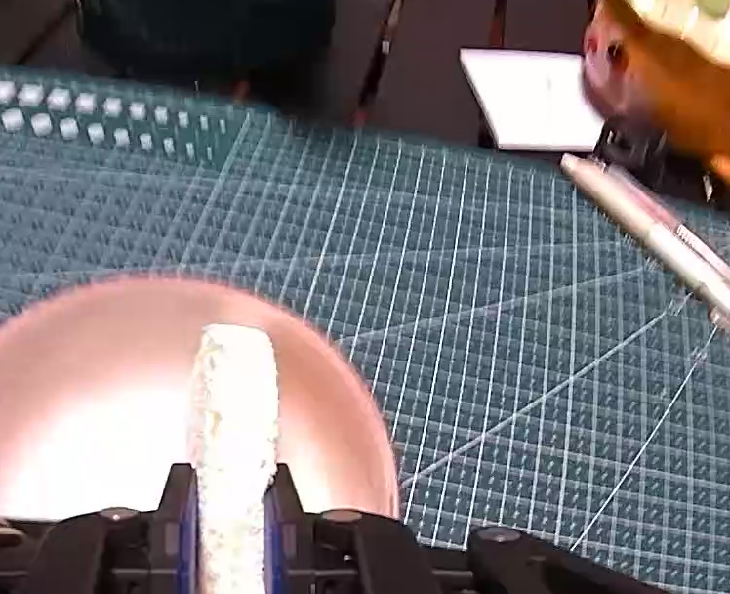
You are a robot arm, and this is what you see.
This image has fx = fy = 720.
Calculate the distance from pixel x=274, y=412 to the pale scrubbing sponge at x=234, y=428. -> About 0.9 cm.
Calculate the distance from pixel x=566, y=508 to pixel x=399, y=578. -> About 16.0 cm.
Calculate the distance from pixel x=88, y=342 to pixel x=270, y=74. -> About 20.6 cm.
Calculate the distance from pixel x=445, y=360 to pixel x=489, y=500. -> About 5.3 cm.
Distance of the pale scrubbing sponge at x=234, y=428 from the lens? -> About 13.2 cm.
Pixel x=88, y=342 nearer to the lens than pixel x=399, y=578? (Y/N) -> N.
